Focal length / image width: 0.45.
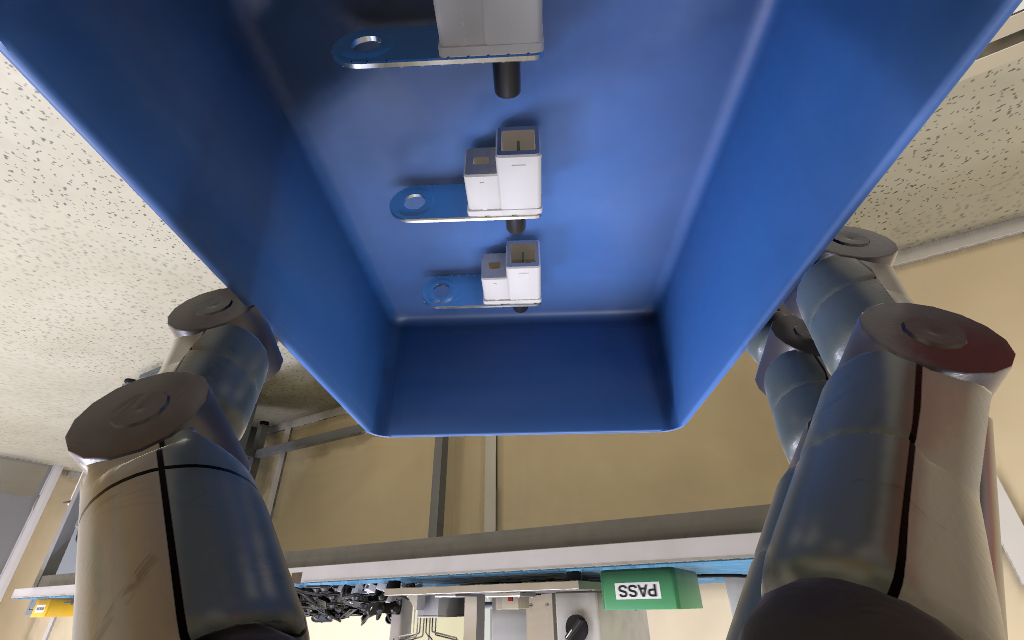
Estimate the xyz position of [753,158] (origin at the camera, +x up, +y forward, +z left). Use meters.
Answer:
(0.038, 0.112, -0.057)

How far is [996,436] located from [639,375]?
4.879 feet

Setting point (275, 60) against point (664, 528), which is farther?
point (664, 528)

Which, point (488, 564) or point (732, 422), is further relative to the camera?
point (732, 422)

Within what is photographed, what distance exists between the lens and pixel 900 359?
2.49 inches

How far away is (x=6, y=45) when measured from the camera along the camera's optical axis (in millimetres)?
57

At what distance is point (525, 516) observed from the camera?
1.671 m

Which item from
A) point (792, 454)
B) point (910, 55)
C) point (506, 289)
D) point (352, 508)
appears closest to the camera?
point (910, 55)

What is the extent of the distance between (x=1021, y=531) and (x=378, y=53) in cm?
157.6

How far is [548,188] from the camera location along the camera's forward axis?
145mm

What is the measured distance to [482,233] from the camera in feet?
0.533

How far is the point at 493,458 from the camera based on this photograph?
5.999 ft

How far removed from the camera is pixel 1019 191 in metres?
1.223

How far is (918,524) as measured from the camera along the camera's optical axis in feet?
0.144

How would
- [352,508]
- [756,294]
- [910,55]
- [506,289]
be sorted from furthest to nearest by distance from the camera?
[352,508] > [506,289] > [756,294] > [910,55]

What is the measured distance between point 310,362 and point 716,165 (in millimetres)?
126

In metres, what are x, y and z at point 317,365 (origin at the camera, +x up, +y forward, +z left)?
(-0.013, 0.135, 0.056)

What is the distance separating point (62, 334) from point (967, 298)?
2970 mm

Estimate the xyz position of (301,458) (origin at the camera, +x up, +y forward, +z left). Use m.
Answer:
(-0.712, 2.442, 1.083)

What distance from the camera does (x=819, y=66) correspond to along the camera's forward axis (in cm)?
8.6

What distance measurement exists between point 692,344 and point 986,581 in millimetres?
119

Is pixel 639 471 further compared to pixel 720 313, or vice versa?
pixel 639 471

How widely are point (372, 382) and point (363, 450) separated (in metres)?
2.231
